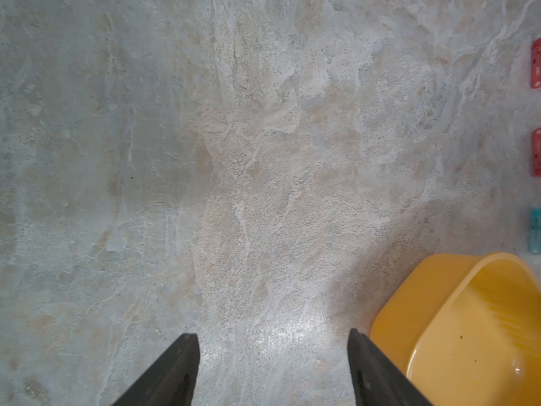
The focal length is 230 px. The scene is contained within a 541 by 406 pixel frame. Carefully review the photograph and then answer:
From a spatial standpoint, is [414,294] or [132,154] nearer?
[132,154]

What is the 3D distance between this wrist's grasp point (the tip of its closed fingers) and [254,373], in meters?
0.145

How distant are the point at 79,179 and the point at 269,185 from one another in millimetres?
149

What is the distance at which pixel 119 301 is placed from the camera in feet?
0.599

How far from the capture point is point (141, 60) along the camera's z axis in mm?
190

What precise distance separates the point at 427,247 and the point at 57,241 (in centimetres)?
34.6

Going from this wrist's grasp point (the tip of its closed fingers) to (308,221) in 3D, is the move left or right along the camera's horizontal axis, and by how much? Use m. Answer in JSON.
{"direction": "right", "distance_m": 0.035}

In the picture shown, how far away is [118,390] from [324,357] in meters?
0.180

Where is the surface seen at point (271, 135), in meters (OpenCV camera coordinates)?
(0.001, -0.057, 0.212)

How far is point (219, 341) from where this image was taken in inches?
7.79

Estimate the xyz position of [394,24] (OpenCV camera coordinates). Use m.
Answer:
(0.129, -0.173, 0.240)

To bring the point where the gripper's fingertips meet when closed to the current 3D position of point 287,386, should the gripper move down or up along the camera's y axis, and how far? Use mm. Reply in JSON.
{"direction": "down", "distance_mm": 110}

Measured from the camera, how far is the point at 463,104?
0.259 meters

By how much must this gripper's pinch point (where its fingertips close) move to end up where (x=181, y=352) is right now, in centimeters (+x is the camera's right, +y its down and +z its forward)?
(-3.4, -0.4, -1.4)

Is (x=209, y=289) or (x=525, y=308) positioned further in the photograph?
(x=525, y=308)

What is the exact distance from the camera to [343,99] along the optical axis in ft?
0.747

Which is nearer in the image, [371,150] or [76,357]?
[76,357]

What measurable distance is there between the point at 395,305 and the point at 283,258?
119 mm

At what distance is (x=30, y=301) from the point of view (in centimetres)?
17.1

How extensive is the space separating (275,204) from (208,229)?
0.205 feet

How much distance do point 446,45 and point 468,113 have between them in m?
0.075

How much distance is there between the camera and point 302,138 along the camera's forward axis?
8.58 inches

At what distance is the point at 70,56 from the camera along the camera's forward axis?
0.180 metres

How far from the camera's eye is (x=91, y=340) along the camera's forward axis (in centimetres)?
17.8

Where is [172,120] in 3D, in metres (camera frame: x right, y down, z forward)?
(-0.082, -0.064, 0.194)
